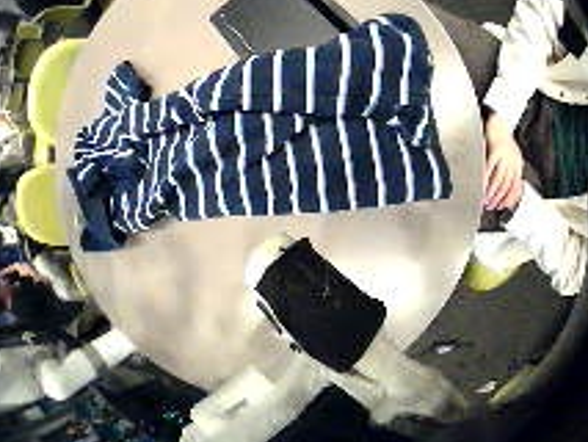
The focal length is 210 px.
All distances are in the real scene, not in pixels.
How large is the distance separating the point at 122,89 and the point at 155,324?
444 millimetres

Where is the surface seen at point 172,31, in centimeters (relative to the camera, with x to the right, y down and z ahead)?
(-17.3, -28.9, 19.6)

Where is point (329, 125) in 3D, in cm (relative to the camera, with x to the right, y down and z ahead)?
(3.8, -8.9, 19.0)

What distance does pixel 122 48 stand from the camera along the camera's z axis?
214mm

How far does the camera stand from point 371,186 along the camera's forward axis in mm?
195

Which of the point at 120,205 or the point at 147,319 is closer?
the point at 120,205

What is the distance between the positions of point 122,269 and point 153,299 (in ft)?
0.306

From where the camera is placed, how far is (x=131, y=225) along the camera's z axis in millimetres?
245

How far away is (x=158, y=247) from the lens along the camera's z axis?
29.1 cm

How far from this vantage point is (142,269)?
0.314 meters

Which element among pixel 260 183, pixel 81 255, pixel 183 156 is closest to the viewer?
pixel 183 156

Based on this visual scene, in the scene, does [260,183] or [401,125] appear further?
[260,183]

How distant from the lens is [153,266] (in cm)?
30.4

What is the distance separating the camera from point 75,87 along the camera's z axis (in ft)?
0.841

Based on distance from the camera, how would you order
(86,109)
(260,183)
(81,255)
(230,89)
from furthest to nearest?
1. (81,255)
2. (86,109)
3. (260,183)
4. (230,89)

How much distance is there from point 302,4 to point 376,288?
34.2cm

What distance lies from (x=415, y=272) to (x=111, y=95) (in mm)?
517

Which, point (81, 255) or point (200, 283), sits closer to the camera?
point (200, 283)

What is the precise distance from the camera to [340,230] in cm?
23.1

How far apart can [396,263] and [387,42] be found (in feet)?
0.691

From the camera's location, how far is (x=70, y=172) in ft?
0.673

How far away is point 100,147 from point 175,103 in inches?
7.20

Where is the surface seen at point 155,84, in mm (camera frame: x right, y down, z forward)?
(-204, -205, 223)
